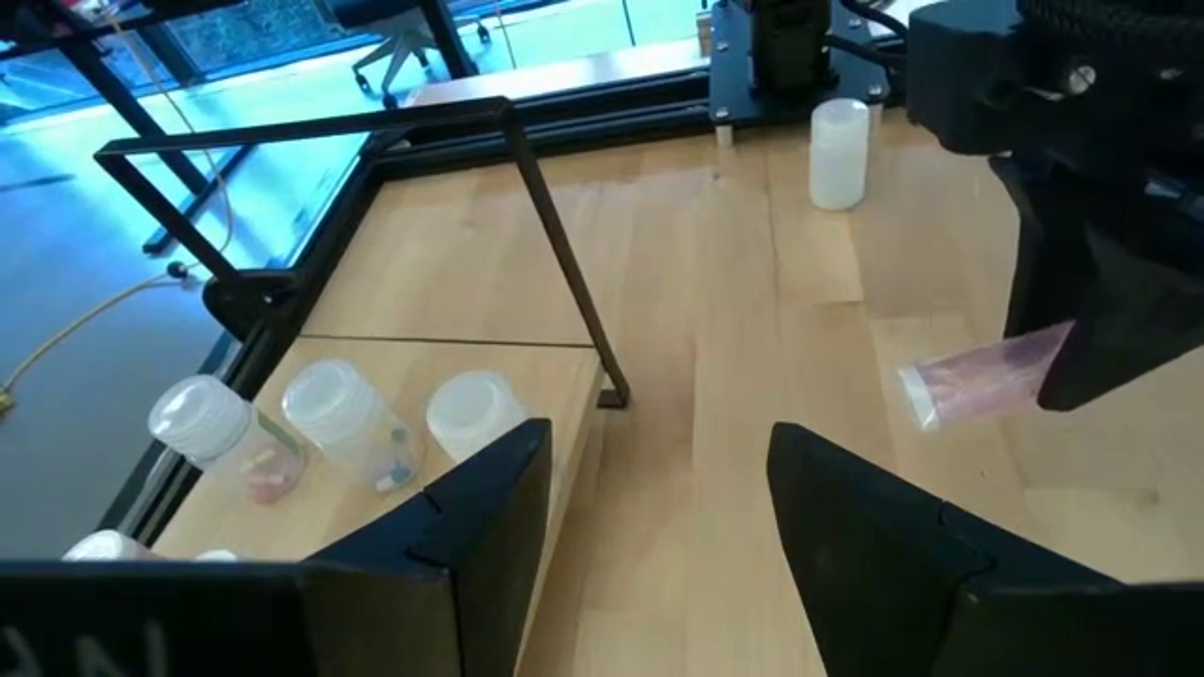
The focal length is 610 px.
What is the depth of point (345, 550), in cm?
6.2
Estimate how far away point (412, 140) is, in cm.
55.3
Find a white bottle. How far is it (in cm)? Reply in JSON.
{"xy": [207, 422], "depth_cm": 25.6}
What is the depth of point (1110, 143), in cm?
16.7
